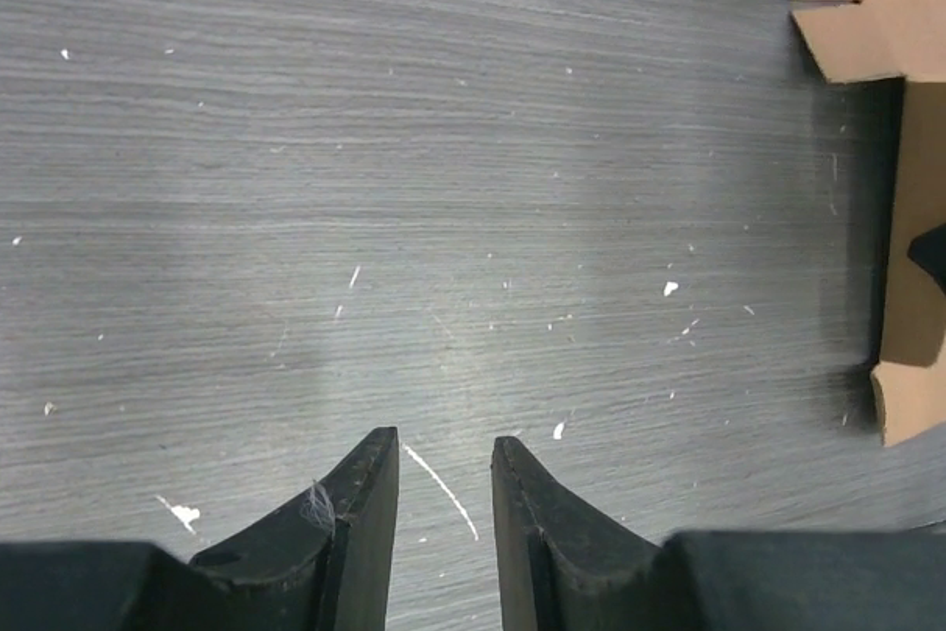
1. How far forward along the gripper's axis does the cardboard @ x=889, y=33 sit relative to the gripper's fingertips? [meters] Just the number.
0.317
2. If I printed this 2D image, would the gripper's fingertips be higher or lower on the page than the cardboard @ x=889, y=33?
lower
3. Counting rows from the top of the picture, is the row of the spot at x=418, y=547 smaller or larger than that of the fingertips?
larger
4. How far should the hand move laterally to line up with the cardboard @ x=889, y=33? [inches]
right 10.8
